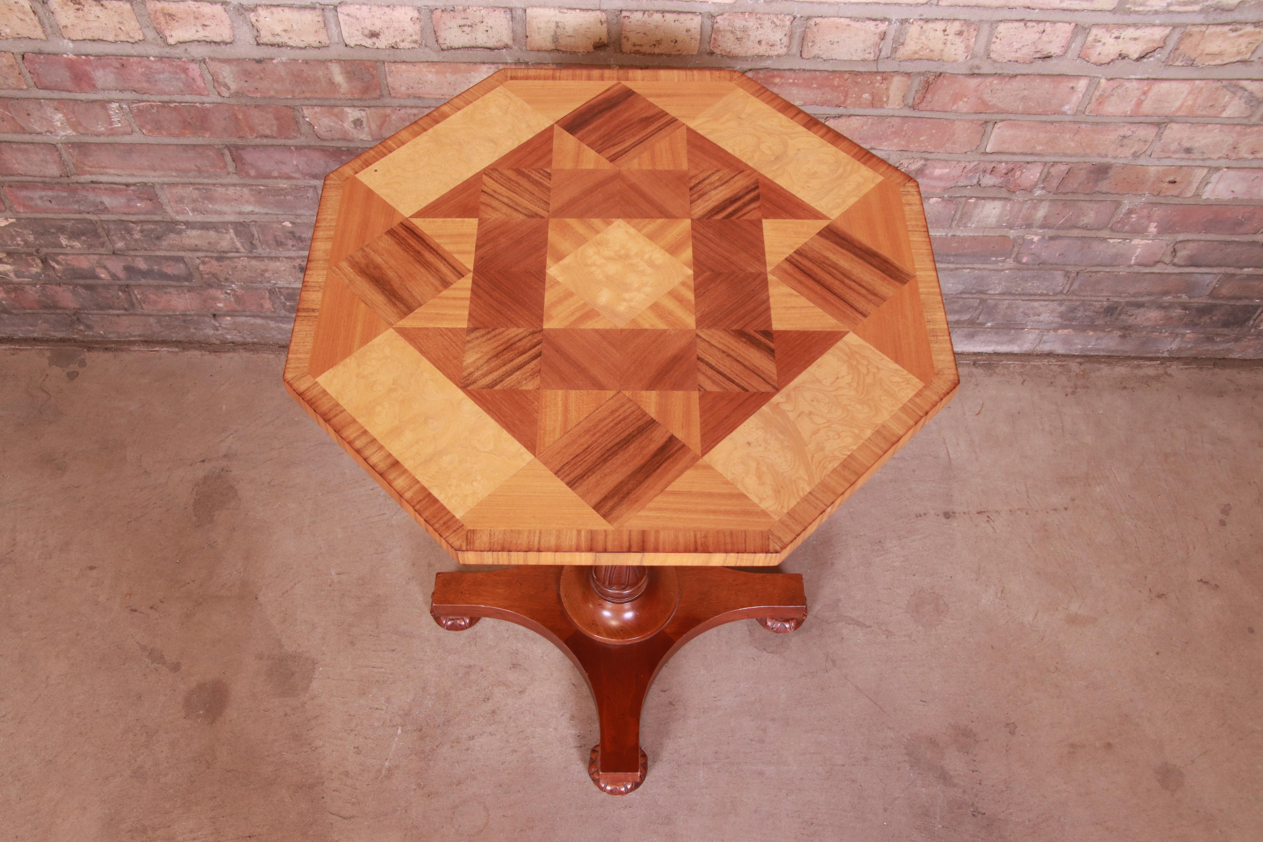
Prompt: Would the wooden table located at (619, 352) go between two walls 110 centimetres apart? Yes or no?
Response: yes

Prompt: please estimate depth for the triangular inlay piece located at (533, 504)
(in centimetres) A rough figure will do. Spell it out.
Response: ninety-six centimetres

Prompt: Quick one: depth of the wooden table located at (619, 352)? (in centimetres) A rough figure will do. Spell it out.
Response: one hundred four centimetres

